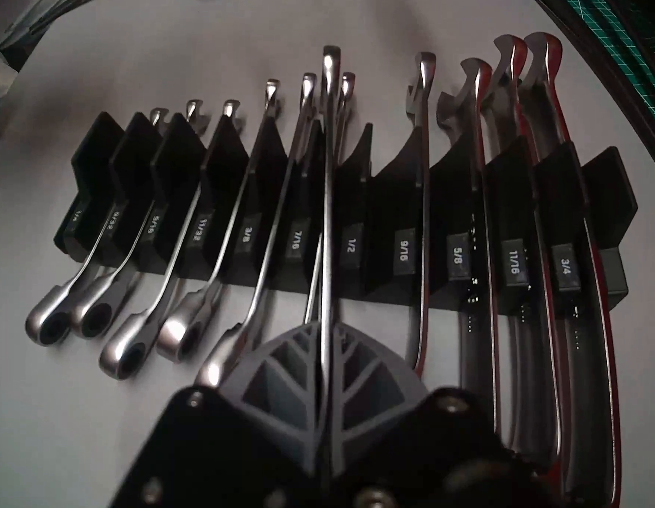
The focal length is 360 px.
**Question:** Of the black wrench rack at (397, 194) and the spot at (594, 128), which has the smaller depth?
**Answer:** The black wrench rack at (397, 194).

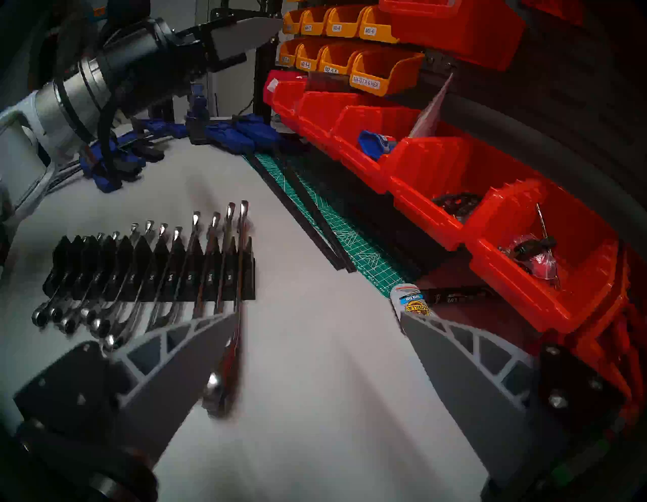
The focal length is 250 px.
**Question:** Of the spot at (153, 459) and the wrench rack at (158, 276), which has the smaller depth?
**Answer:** The spot at (153, 459).

